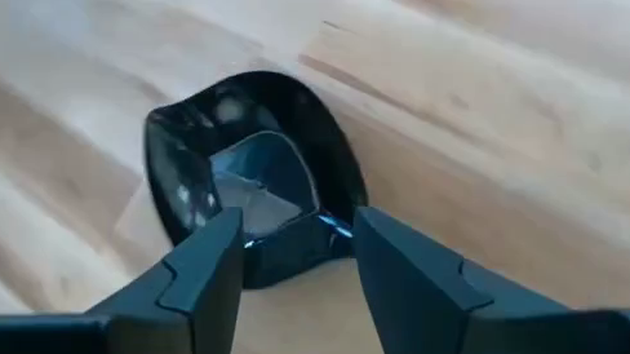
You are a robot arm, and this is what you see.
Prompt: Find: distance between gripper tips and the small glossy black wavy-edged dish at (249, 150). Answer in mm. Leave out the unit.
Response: 73

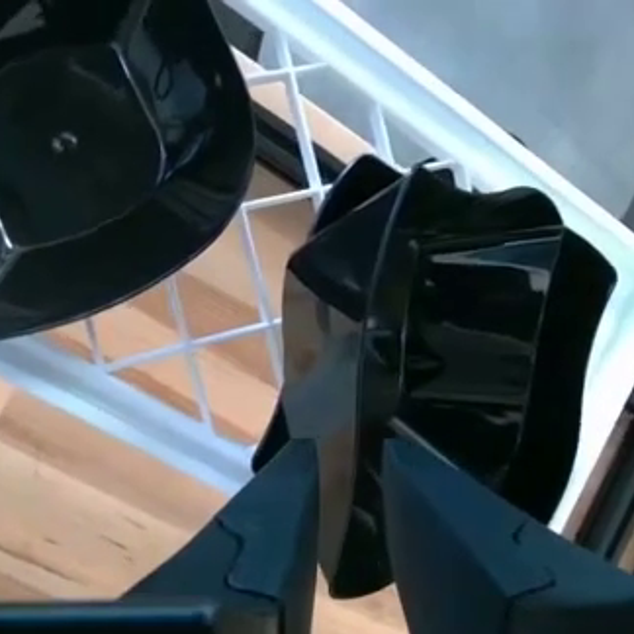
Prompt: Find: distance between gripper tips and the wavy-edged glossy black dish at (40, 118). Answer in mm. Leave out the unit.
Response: 113

